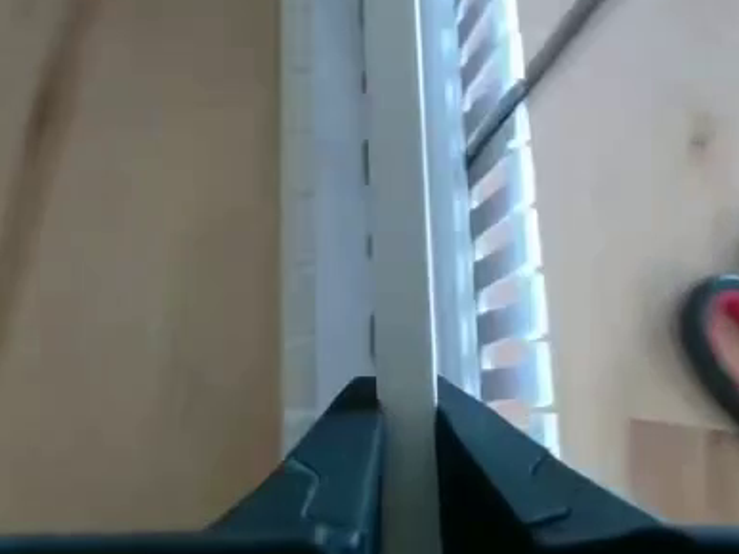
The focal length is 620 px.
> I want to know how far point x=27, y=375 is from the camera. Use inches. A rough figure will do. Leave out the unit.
6
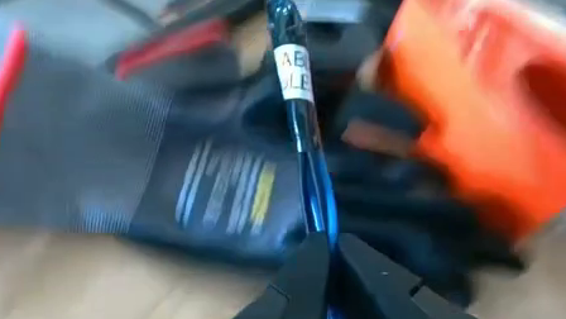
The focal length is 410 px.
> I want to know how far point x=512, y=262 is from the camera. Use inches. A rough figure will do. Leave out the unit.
8
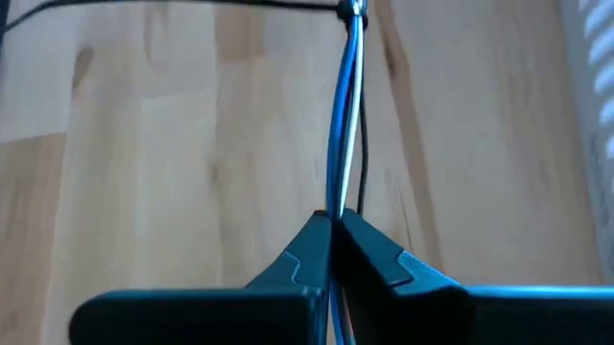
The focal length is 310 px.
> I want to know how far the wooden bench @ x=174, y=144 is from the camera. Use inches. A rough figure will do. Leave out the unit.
6
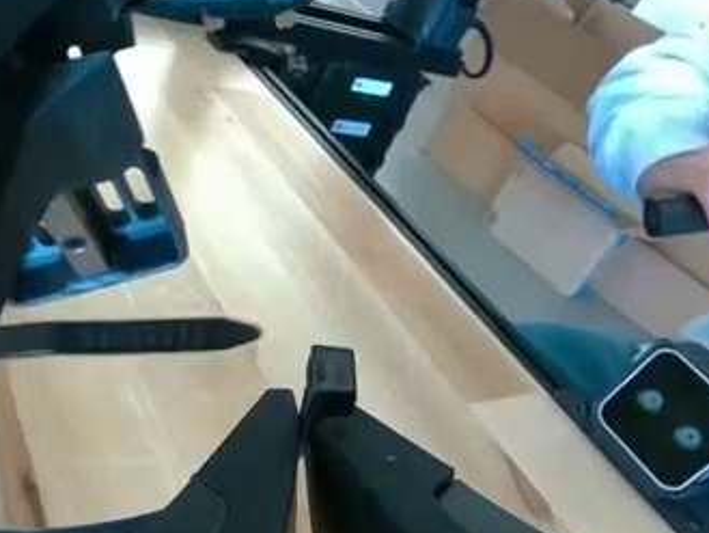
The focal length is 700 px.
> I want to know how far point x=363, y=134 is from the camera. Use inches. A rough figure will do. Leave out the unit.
27
